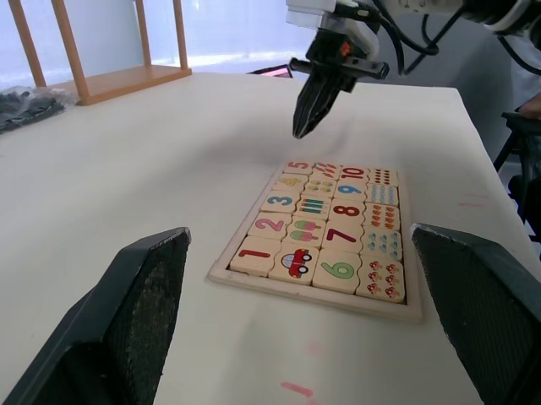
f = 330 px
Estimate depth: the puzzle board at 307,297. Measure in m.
roughly 0.20 m

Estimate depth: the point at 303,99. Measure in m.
roughly 0.34 m

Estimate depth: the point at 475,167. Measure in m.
roughly 0.36 m

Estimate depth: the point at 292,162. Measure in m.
roughly 0.37 m

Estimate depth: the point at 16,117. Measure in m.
roughly 0.47 m

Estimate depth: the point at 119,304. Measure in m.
roughly 0.06 m

